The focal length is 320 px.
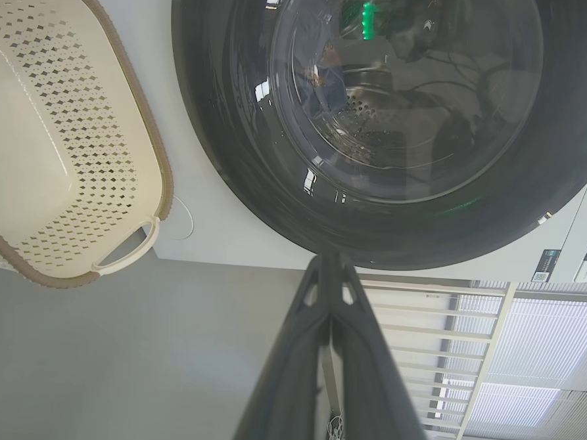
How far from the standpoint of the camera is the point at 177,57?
34.2cm

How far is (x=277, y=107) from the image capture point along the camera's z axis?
387 millimetres

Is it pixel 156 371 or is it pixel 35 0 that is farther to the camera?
pixel 156 371

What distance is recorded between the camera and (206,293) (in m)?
0.804

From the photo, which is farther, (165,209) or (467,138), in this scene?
(165,209)

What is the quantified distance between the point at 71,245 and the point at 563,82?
0.565 m

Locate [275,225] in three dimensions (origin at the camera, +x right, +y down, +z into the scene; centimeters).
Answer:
(-2.2, 0.7, 43.0)

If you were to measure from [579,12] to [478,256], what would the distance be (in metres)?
0.274

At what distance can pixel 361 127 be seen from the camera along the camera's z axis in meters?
0.386

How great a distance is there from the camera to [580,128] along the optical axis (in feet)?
0.860

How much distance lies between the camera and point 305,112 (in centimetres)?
39.7

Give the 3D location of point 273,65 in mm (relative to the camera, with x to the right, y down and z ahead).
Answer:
(-22, -179, 364)

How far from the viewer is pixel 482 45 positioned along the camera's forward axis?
0.293 meters

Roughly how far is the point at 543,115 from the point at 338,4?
245 mm

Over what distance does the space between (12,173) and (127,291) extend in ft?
0.820

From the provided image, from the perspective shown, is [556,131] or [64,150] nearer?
[556,131]

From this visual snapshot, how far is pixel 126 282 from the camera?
1.878 ft
